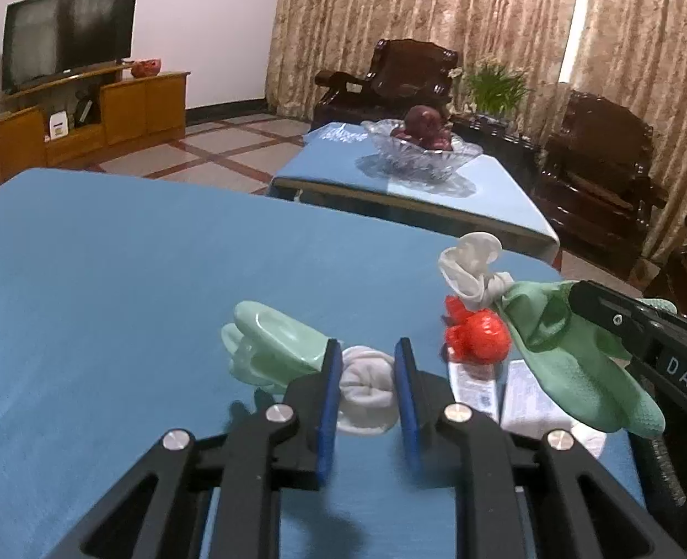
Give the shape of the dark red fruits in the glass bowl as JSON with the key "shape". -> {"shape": "round"}
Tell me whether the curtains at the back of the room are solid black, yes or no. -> No, they are patterned beige-brown.
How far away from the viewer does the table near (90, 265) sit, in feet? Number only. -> 1.1
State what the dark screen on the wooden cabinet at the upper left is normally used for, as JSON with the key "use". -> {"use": "watching shows and videos"}
